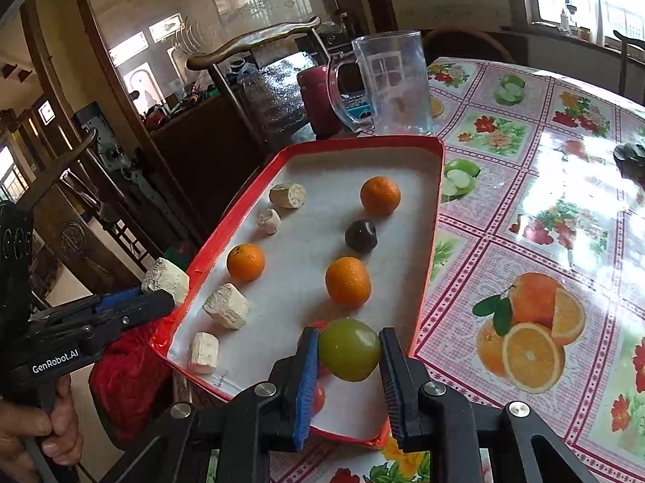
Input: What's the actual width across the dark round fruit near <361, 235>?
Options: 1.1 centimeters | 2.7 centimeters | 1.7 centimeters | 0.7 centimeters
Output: 2.7 centimeters
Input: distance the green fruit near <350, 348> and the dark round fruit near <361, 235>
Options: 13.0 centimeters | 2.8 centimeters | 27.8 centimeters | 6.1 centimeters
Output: 13.0 centimeters
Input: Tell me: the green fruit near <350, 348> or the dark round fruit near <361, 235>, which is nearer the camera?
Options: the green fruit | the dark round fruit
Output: the green fruit
